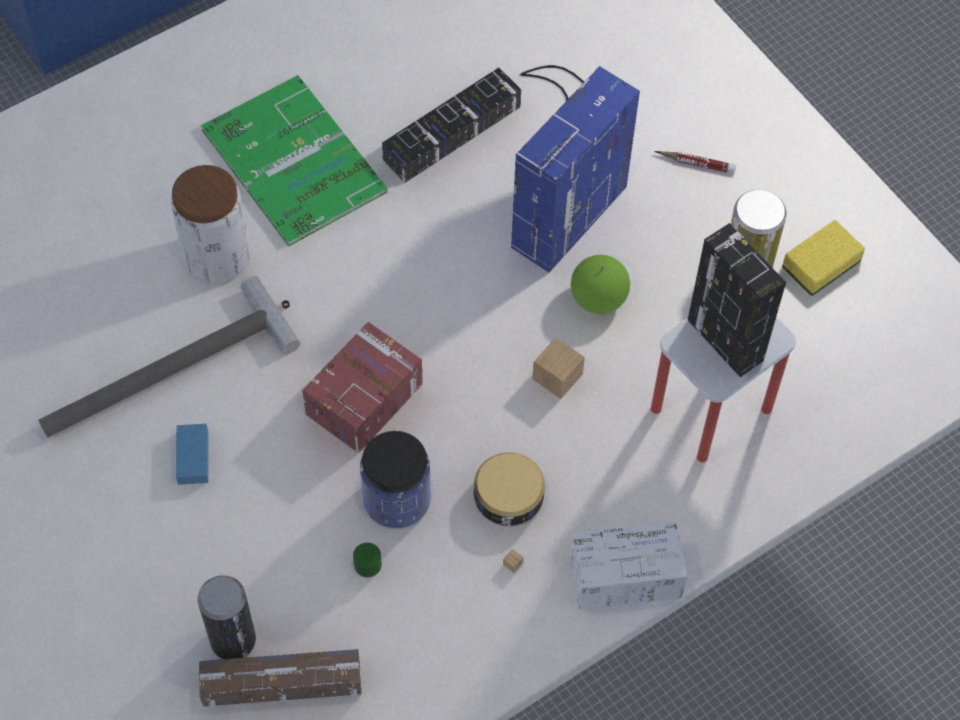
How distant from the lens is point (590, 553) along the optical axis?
220.9cm

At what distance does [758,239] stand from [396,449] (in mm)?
532

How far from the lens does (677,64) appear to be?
2.640 meters

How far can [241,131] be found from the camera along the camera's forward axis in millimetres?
2561

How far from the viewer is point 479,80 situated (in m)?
2.570

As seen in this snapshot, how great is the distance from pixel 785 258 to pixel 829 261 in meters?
0.056

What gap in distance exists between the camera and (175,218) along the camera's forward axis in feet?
7.731

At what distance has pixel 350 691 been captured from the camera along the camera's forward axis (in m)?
2.176

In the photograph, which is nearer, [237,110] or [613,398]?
[613,398]

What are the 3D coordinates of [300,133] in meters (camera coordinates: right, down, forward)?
(-0.240, -0.303, 2.561)

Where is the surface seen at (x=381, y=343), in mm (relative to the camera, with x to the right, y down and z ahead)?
(-120, -20, 2341)

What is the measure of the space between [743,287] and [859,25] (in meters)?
1.710

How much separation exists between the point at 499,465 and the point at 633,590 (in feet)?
0.734

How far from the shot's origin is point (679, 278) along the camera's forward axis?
246.9 cm

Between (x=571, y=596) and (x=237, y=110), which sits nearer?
(x=571, y=596)

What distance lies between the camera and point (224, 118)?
2572mm
